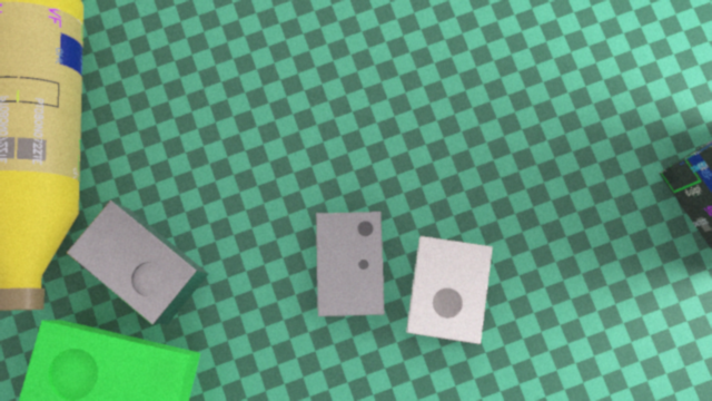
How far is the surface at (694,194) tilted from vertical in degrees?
0

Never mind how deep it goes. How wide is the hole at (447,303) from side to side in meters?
0.02

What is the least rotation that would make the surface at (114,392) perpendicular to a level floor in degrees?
90

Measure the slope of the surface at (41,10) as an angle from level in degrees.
38

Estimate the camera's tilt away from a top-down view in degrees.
9

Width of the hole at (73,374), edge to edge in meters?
0.03

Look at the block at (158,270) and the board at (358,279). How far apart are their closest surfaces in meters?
0.07

